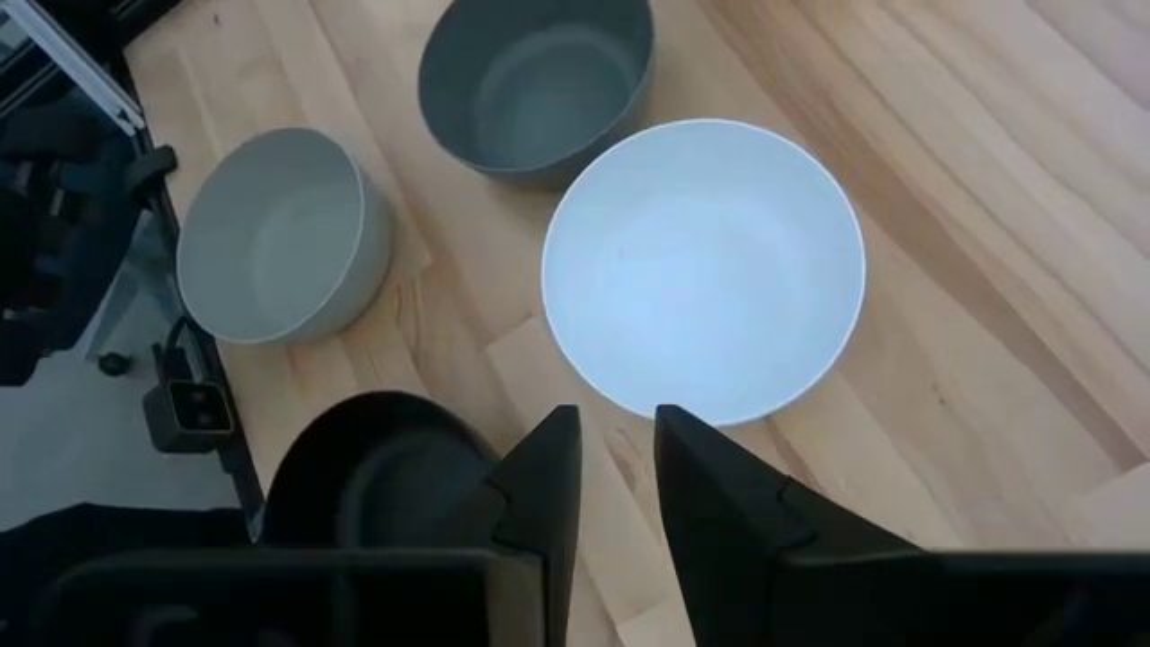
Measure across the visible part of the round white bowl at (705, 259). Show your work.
Physical size ≈ 15.8 cm
Opposite edges: (545, 250), (862, 290)
Size in pixels = √((862 − 545)² + (290 − 250)²) = 320 px
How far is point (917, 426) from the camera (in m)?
0.312
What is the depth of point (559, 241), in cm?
31.5
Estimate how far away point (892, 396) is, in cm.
31.9
